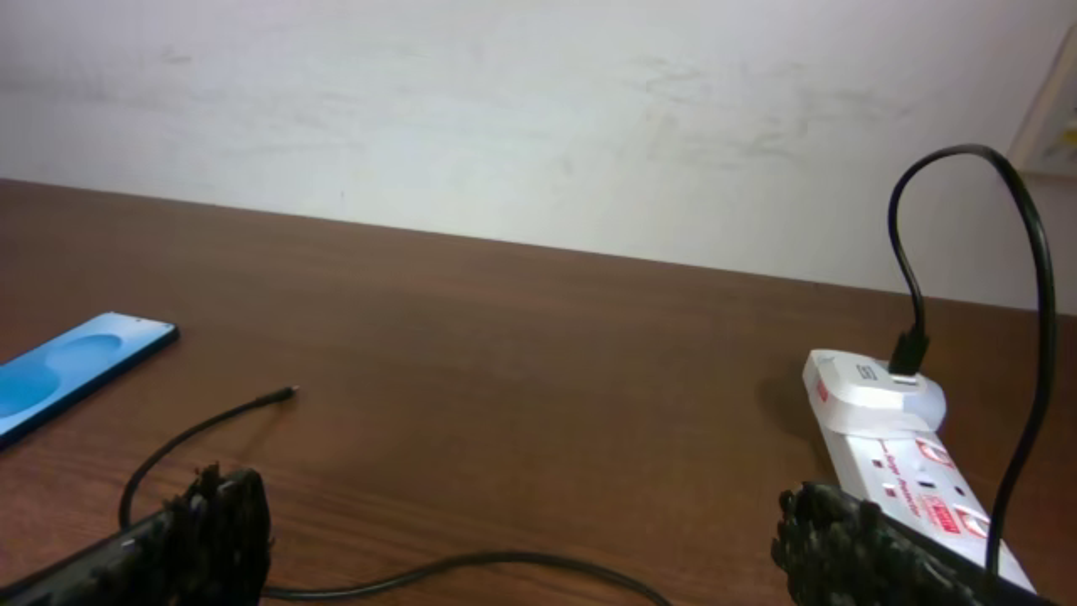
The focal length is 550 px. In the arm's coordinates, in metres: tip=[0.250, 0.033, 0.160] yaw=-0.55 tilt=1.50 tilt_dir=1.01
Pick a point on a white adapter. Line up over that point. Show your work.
White adapter: at (880, 411)
Spot straight below the gripper: below the image
Error right in the image ~ 0.212 m
Error up in the image ~ 0.188 m
Image right, in the arm's axes = (cos(yaw), sin(yaw)) = (cos(-0.55), sin(-0.55)) = (0.853, -0.523)
Image up, in the arm's axes = (-sin(yaw), cos(yaw)) = (0.523, 0.853)
Move = error right * image right + error up * image up = 0.212 * (0.853, -0.523) + 0.188 * (0.523, 0.853) = (0.279, 0.049) m
New position = tip + move = (0.250, 0.033) + (0.279, 0.049) = (0.529, 0.082) m
Length of the move = sqrt(0.279**2 + 0.049**2) = 0.283 m
Lined up to begin with (within 0.02 m)? 0.283 >= 0.02, so no
